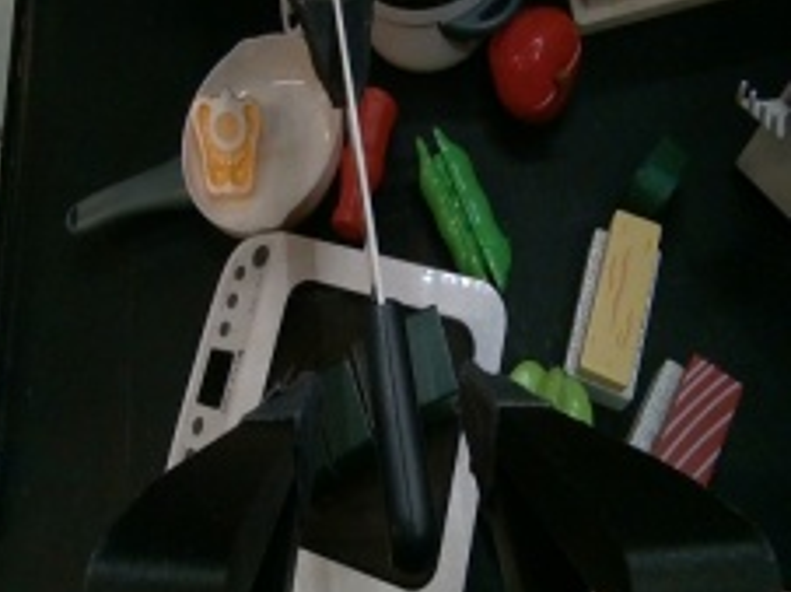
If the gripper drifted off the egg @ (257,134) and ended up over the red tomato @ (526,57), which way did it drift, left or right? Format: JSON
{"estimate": "right"}
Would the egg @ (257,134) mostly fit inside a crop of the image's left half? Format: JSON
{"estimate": "yes"}
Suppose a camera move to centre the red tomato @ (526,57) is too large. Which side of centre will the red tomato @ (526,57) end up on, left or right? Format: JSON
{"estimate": "left"}
